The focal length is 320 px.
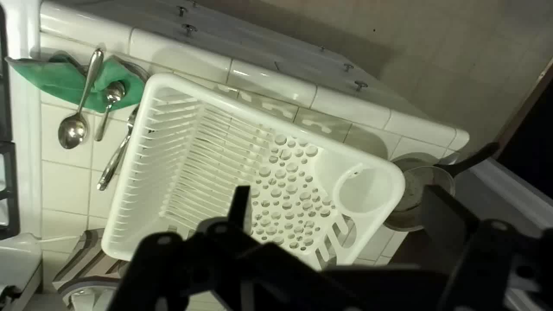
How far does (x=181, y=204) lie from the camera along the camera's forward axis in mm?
636

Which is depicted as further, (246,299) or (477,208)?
(477,208)

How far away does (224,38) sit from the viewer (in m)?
0.630

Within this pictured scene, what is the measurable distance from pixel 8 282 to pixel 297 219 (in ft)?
1.920

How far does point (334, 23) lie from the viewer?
117.3 centimetres

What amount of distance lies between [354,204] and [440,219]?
443 millimetres

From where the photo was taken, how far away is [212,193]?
63.2 centimetres

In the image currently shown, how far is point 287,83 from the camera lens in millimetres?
526

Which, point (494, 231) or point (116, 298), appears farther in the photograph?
point (494, 231)

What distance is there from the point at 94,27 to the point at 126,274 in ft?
1.684

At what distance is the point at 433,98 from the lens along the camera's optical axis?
1.362 metres

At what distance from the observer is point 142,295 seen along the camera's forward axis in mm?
83

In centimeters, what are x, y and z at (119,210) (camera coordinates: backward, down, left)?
(-51.0, 8.5, 25.7)

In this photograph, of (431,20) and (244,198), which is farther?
(431,20)

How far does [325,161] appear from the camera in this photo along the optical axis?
0.601 metres

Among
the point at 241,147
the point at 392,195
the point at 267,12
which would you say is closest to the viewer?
the point at 392,195

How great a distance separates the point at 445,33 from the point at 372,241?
0.943 m

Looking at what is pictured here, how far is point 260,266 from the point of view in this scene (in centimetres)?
8.8

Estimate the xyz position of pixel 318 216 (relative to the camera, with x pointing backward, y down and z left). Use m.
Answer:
(-0.705, 0.130, -0.087)

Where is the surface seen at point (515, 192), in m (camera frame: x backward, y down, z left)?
(-1.072, 0.116, -0.800)

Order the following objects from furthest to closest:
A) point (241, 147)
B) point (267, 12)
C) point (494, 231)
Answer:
point (267, 12) > point (241, 147) > point (494, 231)

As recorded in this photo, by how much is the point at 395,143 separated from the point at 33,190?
2.273ft

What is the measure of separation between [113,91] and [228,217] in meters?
0.476
